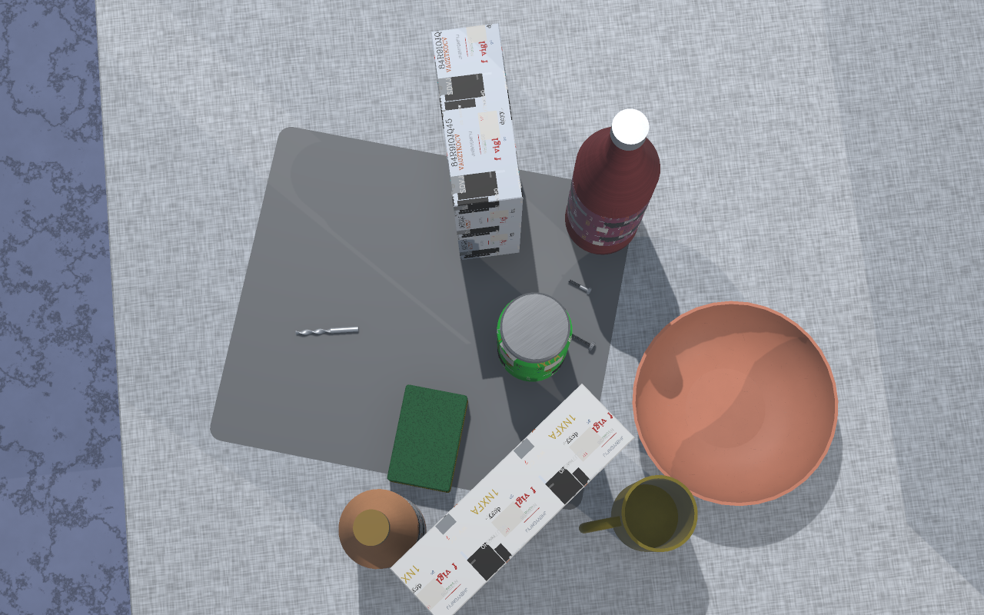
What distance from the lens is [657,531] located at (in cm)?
130.0

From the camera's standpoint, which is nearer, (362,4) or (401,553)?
(401,553)

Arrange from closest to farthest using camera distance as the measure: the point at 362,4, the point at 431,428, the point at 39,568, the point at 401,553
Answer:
the point at 401,553 < the point at 431,428 < the point at 362,4 < the point at 39,568

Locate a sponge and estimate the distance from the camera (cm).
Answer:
(427,438), 129.2 cm

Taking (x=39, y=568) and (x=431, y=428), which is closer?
(x=431, y=428)

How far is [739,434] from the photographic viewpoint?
4.319ft

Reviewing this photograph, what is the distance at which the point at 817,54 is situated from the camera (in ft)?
4.568

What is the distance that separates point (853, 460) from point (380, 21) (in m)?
0.665

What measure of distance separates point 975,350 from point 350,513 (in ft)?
2.142

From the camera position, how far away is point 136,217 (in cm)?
136.4

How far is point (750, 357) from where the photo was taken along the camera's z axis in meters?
1.327

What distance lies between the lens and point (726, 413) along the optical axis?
4.332 ft

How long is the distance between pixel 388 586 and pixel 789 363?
1.484ft

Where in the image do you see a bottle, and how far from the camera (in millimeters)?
[612, 184], 1145 millimeters

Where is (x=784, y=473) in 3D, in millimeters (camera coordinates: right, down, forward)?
(284, 161, 1285)

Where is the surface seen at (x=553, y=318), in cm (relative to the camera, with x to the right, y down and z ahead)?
(5.6, 1.0, 121.0)

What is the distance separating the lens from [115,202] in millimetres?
1367

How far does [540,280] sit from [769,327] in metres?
0.234

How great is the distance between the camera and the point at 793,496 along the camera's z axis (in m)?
1.309
